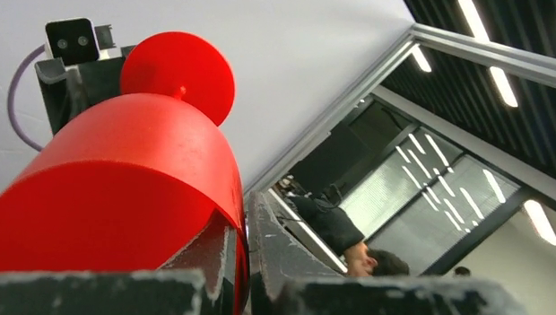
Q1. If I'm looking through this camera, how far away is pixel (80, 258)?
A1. 14.1 cm

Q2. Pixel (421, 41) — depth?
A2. 84.5 cm

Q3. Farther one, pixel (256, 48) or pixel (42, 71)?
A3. pixel (256, 48)

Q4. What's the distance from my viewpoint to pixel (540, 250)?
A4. 357.7 cm

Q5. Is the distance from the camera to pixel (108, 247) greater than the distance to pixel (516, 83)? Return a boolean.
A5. false

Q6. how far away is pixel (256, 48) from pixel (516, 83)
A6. 284.8 cm

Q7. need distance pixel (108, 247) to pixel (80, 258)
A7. 1.1 cm

